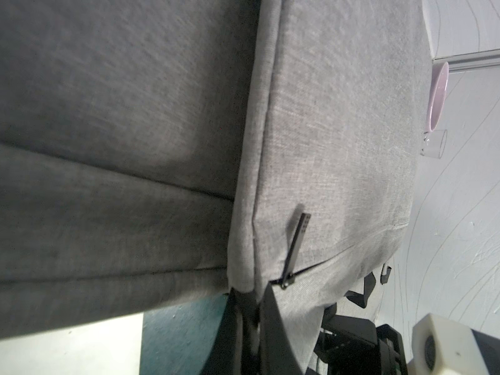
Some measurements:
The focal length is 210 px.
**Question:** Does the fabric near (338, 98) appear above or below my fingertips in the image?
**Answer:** above

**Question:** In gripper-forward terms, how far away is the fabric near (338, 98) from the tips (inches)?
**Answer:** 2.0

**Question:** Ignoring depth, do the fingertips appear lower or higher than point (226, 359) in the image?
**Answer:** higher

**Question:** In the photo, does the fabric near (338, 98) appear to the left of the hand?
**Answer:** no

